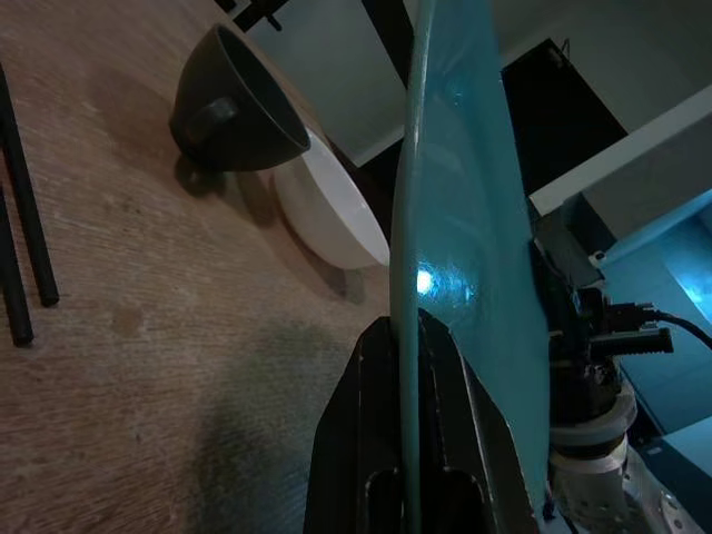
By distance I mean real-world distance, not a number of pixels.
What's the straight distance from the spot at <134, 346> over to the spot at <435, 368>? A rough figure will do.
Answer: About 5 inches, straight-line.
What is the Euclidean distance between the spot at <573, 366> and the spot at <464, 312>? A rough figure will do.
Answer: Looks like 6 inches.
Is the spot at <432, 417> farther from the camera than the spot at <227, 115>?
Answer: No
